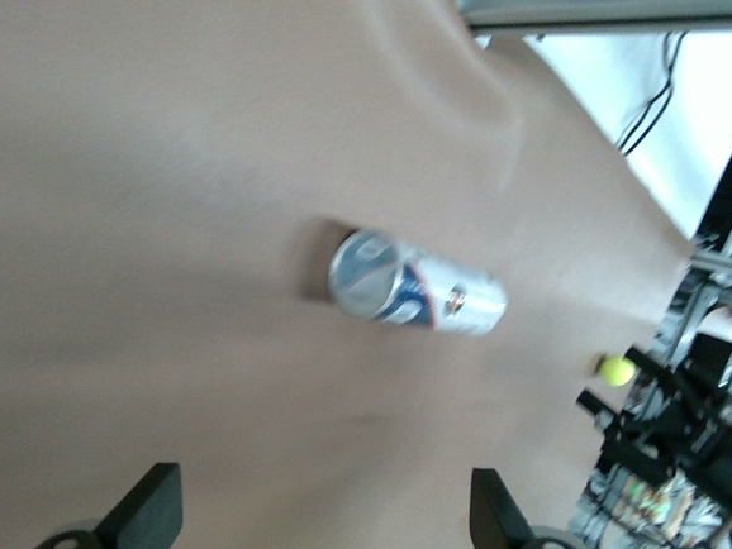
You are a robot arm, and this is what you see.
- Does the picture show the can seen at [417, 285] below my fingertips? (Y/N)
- N
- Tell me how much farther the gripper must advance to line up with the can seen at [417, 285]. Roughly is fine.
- 27 cm
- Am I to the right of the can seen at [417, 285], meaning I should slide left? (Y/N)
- N
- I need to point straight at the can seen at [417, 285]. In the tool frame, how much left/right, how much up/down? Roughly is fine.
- 6 cm to the right and 6 cm up
